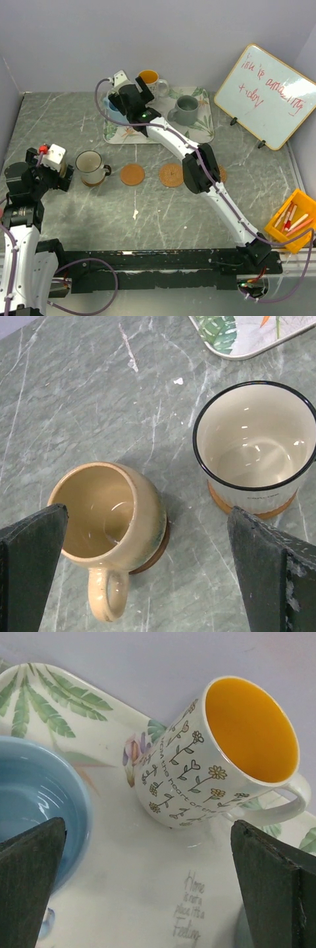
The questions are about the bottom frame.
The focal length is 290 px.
Give the horizontal offset in the image from the fingertips to the flowered cup at pixel 216,750. (Unit: cm) Count right as positive.
4.1
Does the leaf-print tray at pixel 72,704 appear on the right-hand side relative to the gripper?
Nope
Compute the depth of the leaf-print tray at pixel 72,704 in camera coordinates. (Unit: cm)
27.7
Tell me how much farther the gripper must advance to line up with the flowered cup at pixel 216,750. (Unit: cm)
4.7
